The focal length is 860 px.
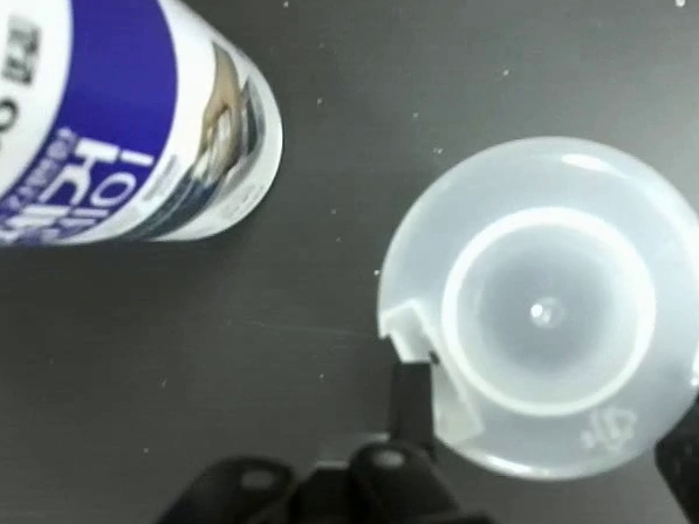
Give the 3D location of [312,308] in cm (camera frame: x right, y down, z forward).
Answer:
(-1.1, 1.4, 26.5)

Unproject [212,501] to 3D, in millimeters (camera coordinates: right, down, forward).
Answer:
(-18, 31, 111)

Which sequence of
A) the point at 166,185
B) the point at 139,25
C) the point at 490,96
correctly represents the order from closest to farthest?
the point at 139,25 → the point at 166,185 → the point at 490,96

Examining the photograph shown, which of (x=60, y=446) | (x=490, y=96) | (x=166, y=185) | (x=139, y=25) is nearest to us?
(x=139, y=25)

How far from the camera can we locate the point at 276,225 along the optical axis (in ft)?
0.868

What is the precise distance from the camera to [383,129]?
25.9cm

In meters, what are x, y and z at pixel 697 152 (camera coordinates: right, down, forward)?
(0.101, -0.032, 0.248)

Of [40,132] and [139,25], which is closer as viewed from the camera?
[40,132]

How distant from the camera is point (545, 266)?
0.574 ft

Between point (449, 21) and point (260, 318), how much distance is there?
0.105 meters

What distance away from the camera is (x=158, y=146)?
16.0cm

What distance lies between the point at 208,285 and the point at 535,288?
12.3 cm

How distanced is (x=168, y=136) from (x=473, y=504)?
6.24 inches

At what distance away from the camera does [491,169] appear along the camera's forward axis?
0.599 feet

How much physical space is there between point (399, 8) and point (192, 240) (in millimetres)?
93

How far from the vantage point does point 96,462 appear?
0.275 meters

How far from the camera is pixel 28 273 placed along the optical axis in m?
0.275

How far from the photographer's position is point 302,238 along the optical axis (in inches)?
10.39

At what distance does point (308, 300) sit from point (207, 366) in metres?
0.038

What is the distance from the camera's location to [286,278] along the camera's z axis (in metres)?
0.265

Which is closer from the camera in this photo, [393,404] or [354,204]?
[393,404]

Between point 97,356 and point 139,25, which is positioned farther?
point 97,356

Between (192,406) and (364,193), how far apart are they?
86mm
